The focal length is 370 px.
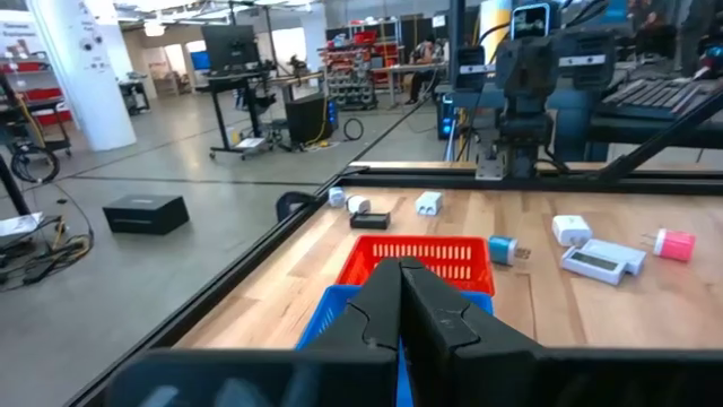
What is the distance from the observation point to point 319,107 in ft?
12.97

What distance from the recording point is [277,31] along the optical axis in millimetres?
4480

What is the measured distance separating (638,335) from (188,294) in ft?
6.23

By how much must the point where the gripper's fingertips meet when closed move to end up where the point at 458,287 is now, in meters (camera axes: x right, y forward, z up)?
(0.097, 0.310, -0.074)

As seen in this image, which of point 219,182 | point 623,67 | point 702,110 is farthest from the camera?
point 219,182

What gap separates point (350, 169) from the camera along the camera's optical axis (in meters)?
0.84

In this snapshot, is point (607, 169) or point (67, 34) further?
point (67, 34)

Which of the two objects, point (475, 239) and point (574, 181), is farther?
point (574, 181)

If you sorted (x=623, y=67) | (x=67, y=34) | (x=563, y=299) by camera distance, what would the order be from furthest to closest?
(x=67, y=34) > (x=623, y=67) > (x=563, y=299)

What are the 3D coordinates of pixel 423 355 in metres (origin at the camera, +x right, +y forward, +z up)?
(0.012, 0.077, -0.031)

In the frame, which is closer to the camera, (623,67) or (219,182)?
(623,67)

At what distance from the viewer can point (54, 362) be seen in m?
1.48

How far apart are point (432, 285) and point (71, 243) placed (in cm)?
305.3

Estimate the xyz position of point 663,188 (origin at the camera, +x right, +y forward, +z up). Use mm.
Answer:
(501, 606, 31)

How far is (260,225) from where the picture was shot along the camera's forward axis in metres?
2.47

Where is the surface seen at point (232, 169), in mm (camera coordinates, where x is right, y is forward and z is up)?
(-1339, 3691, 381)

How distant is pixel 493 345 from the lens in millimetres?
58

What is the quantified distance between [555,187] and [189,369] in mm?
723

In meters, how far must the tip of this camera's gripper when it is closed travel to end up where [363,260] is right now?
0.34

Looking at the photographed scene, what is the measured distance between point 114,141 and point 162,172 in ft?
3.29

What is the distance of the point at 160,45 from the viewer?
4917 millimetres

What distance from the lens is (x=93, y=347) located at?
153.7cm

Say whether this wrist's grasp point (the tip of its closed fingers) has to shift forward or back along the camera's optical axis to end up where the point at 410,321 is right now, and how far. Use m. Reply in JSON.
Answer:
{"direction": "back", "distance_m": 0.025}

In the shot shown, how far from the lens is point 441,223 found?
1.946 ft

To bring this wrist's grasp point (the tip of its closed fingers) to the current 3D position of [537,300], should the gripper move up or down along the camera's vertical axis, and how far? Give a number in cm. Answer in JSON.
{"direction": "down", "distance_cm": 8.3}

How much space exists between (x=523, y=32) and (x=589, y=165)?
1.236 feet

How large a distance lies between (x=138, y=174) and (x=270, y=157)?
4.540 ft
